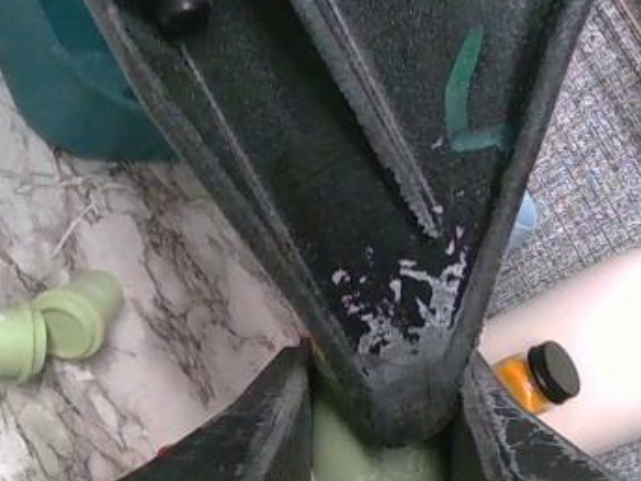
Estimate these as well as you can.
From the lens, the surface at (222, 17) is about 10 cm away.
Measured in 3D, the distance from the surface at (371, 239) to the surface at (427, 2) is 3 cm.
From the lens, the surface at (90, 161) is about 45 cm away.
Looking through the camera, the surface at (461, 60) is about 10 cm away.
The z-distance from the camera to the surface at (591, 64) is 65 cm.
